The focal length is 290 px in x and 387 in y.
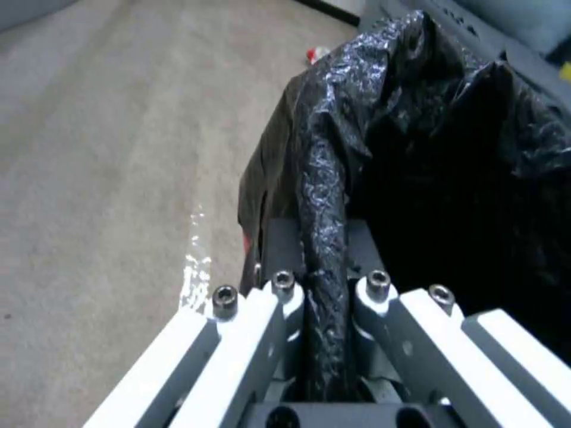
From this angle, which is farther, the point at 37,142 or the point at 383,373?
the point at 37,142

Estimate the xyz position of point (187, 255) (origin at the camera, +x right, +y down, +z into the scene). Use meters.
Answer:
(-0.175, 0.057, 0.512)

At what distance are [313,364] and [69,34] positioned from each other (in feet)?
3.26

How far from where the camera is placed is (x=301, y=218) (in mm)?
111

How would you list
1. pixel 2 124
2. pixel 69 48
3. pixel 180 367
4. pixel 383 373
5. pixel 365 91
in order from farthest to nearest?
pixel 69 48 > pixel 2 124 > pixel 365 91 > pixel 383 373 > pixel 180 367

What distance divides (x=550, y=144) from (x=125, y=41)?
995mm

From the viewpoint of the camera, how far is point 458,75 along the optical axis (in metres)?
0.16

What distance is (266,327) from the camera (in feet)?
0.26

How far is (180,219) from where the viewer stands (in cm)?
55.2

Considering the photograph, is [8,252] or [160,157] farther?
[160,157]

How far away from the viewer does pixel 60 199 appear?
494 millimetres

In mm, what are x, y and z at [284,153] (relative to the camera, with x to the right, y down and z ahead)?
(-1, -21, 137)

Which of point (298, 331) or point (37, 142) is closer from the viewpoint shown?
point (298, 331)

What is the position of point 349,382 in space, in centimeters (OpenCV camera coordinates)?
(2.0, 3.9, 8.9)

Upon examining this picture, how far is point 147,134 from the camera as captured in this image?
0.66m

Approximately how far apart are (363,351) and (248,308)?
1.57 inches

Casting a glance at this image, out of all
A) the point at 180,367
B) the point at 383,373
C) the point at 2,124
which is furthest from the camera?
the point at 2,124

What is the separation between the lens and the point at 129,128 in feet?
2.13

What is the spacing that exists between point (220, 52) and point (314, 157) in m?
1.02

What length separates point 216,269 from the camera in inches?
20.31

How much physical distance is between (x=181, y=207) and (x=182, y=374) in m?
0.53

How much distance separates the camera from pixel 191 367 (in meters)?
0.07
